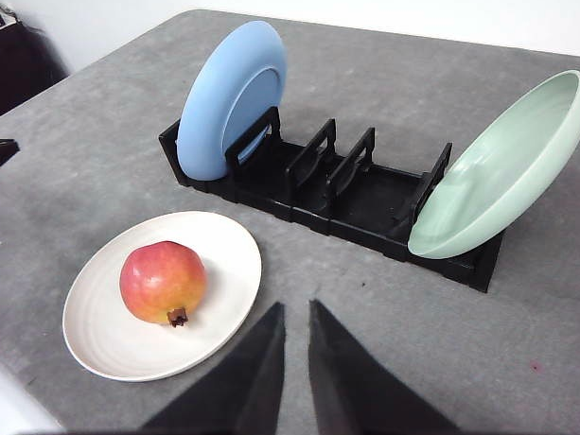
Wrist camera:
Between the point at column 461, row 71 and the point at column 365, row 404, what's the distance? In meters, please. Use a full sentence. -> As the crow flies, the point at column 461, row 71 to the point at column 365, row 404 is 0.710 meters.
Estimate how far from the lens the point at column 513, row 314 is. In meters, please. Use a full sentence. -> The z-distance from the camera to the point at column 513, row 314 is 0.385 meters.
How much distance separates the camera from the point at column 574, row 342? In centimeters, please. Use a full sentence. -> From the lens, the point at column 574, row 342 is about 35.8 centimeters away.
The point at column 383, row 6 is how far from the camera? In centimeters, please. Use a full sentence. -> The estimated depth of the point at column 383, row 6 from the camera is 79.7 centimeters.
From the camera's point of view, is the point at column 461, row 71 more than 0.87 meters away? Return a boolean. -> False
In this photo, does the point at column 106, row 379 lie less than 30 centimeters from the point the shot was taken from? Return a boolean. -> False
